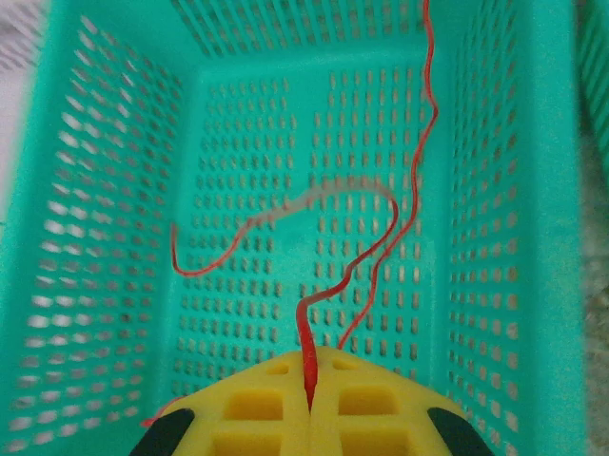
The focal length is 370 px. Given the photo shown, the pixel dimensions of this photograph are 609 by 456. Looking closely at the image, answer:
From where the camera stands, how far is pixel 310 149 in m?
0.261

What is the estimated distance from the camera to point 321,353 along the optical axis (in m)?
0.087

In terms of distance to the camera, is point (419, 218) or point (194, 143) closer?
point (419, 218)

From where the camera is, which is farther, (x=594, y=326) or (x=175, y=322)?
(x=175, y=322)

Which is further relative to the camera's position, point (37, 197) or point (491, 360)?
point (37, 197)

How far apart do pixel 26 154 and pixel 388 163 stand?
210 millimetres

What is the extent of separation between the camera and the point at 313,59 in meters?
0.269

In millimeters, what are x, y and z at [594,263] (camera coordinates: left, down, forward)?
(-159, 19, 203)

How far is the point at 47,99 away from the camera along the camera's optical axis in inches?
8.08

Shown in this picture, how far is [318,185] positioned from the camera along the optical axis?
0.837ft

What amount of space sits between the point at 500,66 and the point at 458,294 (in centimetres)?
11.3

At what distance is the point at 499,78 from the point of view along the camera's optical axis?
0.159 meters

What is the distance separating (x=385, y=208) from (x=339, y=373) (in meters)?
0.174

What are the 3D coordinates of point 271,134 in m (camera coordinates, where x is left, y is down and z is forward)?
(0.025, -0.069, 0.272)

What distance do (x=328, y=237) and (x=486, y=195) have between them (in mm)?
105

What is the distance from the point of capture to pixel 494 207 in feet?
0.518

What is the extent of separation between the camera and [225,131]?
11.18 inches

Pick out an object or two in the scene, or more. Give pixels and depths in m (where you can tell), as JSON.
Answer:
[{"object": "red cable", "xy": [304, 333]}, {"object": "teal basket", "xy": [95, 190], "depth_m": 0.230}]
